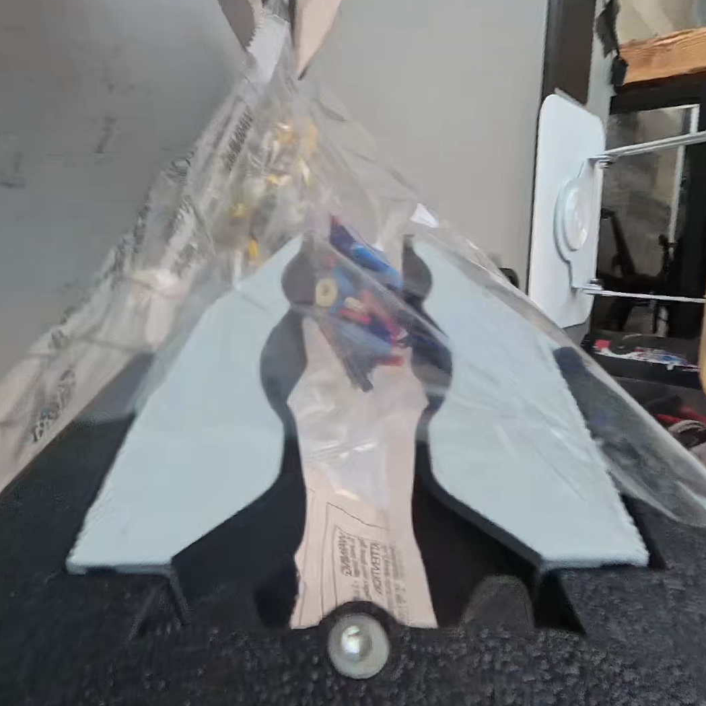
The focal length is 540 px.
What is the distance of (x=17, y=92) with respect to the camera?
186 mm

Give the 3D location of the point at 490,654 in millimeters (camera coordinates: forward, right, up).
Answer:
(54, 13, -28)

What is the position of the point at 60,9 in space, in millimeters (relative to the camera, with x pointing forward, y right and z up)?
(190, -109, 129)

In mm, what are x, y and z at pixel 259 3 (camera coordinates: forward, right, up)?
(142, -26, 99)

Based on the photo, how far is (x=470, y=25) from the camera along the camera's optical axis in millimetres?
375

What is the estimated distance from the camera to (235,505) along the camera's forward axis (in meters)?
0.071

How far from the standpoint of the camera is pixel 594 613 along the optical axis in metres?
0.061

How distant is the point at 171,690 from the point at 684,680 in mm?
49

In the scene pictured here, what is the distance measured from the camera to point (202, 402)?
0.282 feet

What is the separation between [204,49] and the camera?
0.233 m

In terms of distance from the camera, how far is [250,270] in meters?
0.117

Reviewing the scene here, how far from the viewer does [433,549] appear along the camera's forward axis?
80 millimetres

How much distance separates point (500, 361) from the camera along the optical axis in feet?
0.306
